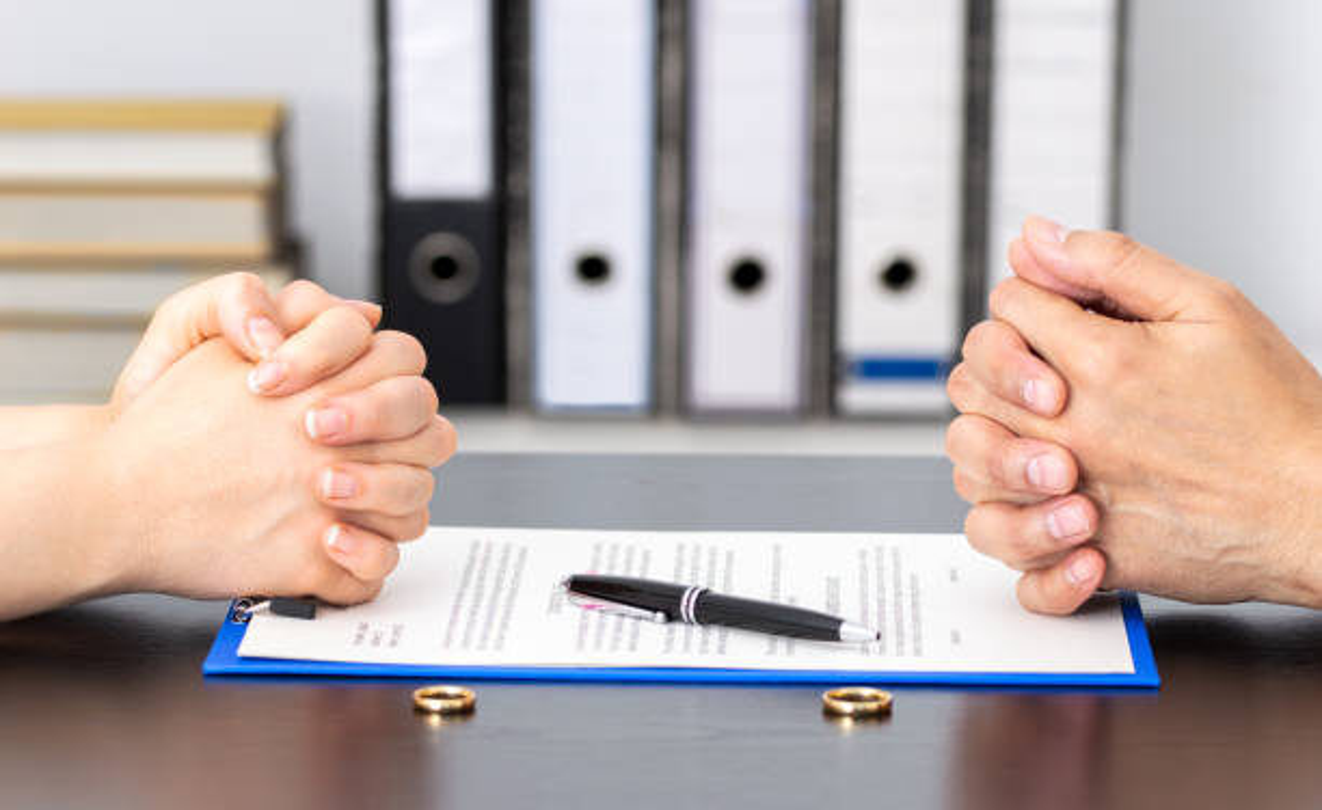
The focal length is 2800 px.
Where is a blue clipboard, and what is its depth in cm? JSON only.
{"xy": [476, 672], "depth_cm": 90.5}
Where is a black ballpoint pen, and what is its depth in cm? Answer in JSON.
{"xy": [707, 608], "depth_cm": 94.3}
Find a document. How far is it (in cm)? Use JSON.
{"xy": [772, 567], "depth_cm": 100.8}
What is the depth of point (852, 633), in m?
0.925
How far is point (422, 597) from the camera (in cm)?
97.4
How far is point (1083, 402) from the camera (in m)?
0.945
